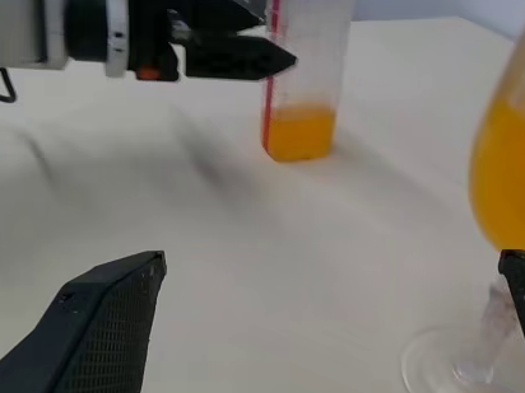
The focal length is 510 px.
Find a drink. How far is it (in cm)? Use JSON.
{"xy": [298, 130], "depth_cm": 41.2}
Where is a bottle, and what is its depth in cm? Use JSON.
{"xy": [310, 3], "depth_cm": 35.0}
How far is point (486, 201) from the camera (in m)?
0.18
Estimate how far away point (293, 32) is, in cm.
36.0
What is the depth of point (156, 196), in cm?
37.3
